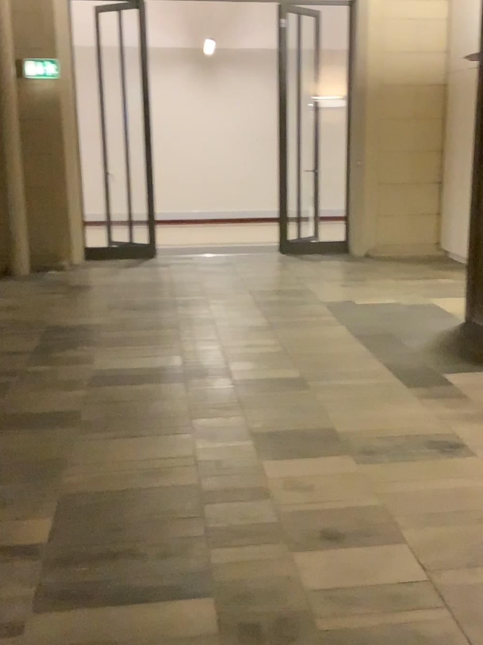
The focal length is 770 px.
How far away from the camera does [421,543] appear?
2.92 meters

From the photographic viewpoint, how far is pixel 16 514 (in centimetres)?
320

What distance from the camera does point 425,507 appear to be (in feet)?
10.5

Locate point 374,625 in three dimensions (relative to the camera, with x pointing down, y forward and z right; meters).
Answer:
(0.96, 2.44, 0.42)

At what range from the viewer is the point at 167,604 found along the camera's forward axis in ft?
8.46

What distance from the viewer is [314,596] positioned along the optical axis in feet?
8.53

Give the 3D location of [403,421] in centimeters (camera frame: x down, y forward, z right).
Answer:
(54, 416, 88)

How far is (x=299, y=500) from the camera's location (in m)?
3.29

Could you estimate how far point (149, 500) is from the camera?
3.30m

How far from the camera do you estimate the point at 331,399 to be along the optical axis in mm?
4512

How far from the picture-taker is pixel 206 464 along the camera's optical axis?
3.65m

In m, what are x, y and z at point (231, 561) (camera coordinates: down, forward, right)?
(0.87, 2.83, -0.03)
